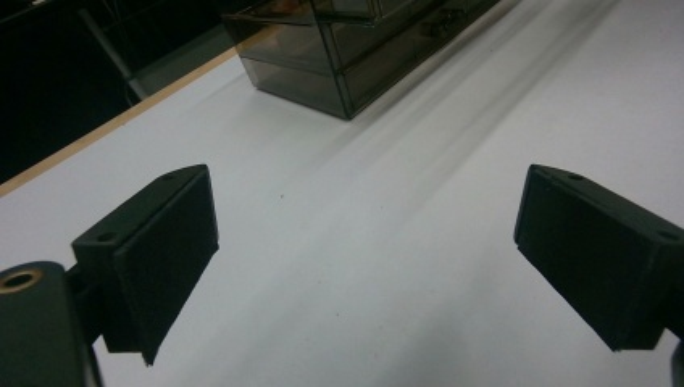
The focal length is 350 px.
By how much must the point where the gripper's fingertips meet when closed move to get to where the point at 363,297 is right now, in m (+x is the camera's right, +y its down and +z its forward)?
(0.000, 0.043, 0.039)

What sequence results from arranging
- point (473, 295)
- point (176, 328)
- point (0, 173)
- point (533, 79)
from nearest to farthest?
point (473, 295) → point (176, 328) → point (533, 79) → point (0, 173)

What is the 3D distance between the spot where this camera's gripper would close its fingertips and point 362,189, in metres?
0.087

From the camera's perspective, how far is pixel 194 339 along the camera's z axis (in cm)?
15.9

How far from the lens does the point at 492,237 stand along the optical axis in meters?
0.154

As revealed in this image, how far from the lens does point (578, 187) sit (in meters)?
0.082

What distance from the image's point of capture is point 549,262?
0.090 m

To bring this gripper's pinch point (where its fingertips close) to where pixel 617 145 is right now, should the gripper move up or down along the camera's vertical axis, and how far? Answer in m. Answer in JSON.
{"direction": "up", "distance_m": 0.026}

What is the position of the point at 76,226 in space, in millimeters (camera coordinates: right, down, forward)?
(-194, 24, 254)

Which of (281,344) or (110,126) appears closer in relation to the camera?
(281,344)

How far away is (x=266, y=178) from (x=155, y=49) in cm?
177.4

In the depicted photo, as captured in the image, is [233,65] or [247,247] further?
[233,65]

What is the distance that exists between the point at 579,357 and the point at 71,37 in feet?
5.702

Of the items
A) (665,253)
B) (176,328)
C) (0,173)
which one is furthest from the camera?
(0,173)

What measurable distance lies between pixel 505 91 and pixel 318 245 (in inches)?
6.21

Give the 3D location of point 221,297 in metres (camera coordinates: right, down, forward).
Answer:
(-0.059, 0.051, 0.172)

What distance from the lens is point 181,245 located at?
3.15 inches

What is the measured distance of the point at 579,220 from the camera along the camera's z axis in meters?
0.079

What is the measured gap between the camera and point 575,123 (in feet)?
0.620

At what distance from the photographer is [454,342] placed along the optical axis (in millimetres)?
128

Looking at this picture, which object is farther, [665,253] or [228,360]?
[228,360]

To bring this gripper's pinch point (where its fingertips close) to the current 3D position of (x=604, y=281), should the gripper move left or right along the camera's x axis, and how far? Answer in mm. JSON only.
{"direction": "right", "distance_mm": 45}

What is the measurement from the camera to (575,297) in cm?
8.2

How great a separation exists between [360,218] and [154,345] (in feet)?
0.407

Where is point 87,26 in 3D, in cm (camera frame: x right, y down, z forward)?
(-96.5, -63.6, 131.8)

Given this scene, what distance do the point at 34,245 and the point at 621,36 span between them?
43.4cm

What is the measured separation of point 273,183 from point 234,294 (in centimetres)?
7.8
